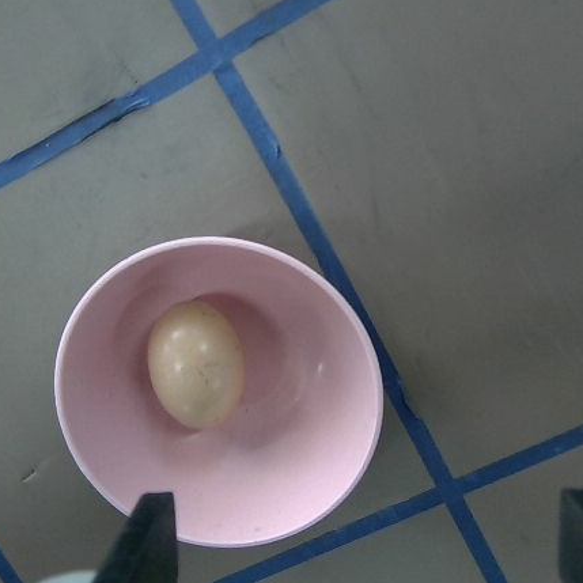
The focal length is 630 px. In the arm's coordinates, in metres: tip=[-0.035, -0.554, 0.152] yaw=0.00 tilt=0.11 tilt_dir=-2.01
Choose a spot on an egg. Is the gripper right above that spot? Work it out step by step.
Egg: at (195, 347)
Going straight down, the gripper lands at: (355, 368)
Offset right in the picture: about -0.071 m
Offset up in the picture: about 0.005 m
Picture right, in the arm's axes = (cos(yaw), sin(yaw)) = (cos(0.00), sin(0.00)) = (1.000, 0.000)
Picture up, in the arm's axes = (-sin(yaw), cos(yaw)) = (0.000, 1.000)
Move = offset right * picture right + offset up * picture up = -0.071 * (1.000, 0.000) + 0.005 * (0.000, 1.000) = (-0.071, 0.005) m
Goal = tip + move = (-0.035, -0.554) + (-0.071, 0.005) = (-0.106, -0.549) m
Length of the move = sqrt((-0.071)^2 + 0.005^2) = 0.071 m
Lined up (within 0.02 m)? 0.071 >= 0.02, so no
